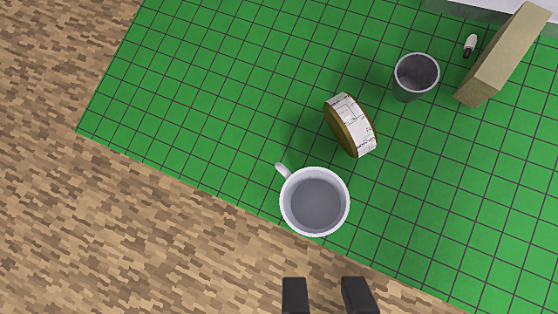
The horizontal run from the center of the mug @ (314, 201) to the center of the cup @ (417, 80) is 21cm.
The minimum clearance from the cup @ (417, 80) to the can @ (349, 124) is 6cm.
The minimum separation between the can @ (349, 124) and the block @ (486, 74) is 13cm.
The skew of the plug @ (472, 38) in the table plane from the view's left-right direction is 67°.
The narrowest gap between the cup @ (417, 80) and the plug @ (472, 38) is 7cm.
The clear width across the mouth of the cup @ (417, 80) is 5cm.
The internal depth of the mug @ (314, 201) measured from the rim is 7cm.
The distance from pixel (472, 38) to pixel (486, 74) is 10cm.
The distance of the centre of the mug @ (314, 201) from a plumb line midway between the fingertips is 4cm.
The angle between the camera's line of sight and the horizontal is 77°.
